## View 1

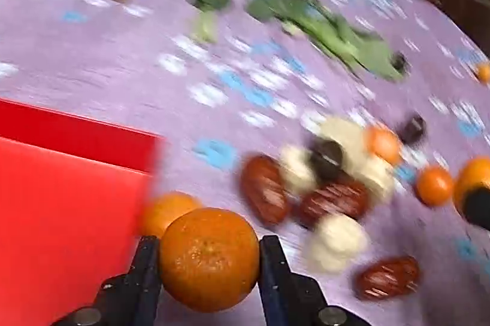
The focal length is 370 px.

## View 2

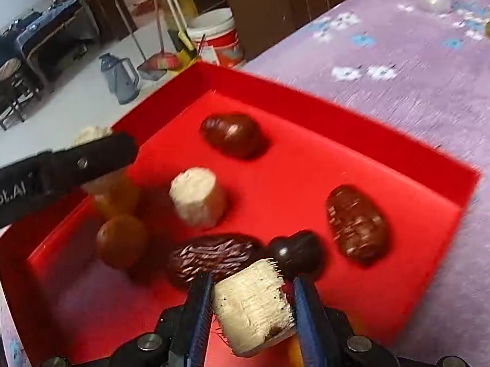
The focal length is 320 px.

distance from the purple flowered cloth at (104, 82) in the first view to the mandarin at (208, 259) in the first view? Approximately 8.7 inches.
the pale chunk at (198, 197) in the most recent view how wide I'd estimate 1.2 inches.
